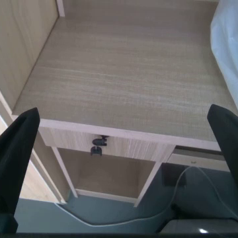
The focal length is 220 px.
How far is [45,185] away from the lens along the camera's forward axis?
68.3 cm

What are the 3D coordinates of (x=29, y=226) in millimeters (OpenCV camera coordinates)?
(-379, 456, 884)

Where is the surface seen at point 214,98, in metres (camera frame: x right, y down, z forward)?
(0.181, -0.038, 0.429)

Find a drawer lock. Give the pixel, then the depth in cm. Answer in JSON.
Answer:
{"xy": [99, 143], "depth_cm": 41.0}

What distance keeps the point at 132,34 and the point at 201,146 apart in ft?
1.011

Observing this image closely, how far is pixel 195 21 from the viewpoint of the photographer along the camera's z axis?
578mm

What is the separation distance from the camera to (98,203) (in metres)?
0.951

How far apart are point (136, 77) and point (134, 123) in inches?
4.47

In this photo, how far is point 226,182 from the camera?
104.0 centimetres

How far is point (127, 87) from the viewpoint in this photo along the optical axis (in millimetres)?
429

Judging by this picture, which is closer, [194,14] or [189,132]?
[189,132]

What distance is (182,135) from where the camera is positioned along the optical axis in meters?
0.376

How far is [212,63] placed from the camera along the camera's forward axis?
0.488 meters

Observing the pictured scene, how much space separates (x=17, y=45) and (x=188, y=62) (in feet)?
1.132

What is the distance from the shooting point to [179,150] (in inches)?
18.18

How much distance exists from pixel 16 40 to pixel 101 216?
0.794m

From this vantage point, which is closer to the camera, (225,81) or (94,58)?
(225,81)

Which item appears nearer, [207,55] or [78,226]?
[207,55]
